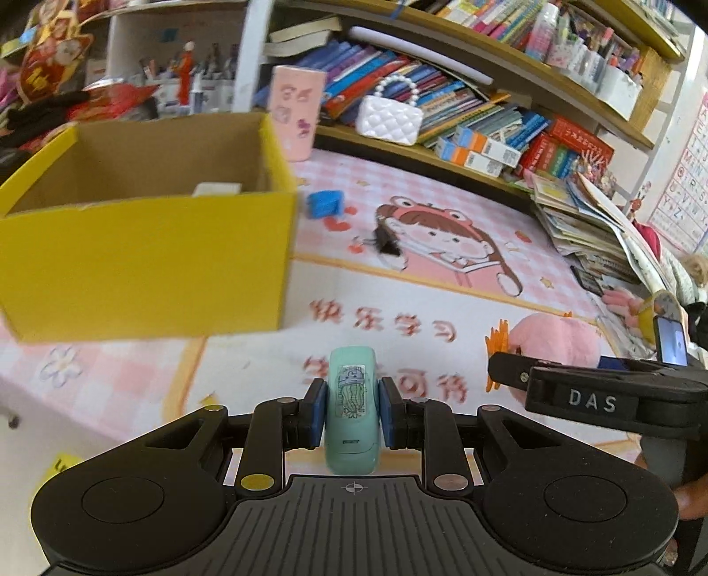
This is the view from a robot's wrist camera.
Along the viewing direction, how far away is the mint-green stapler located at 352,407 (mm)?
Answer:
122 mm
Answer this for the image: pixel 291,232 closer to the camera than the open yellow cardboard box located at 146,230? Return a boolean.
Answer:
false
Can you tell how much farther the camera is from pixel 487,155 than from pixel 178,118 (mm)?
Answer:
333 mm
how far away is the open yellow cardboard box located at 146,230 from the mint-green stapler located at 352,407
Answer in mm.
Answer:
143 mm
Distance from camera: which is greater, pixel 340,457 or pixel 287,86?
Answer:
pixel 287,86
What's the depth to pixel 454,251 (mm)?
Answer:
418 mm
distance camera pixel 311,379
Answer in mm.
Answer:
230 mm
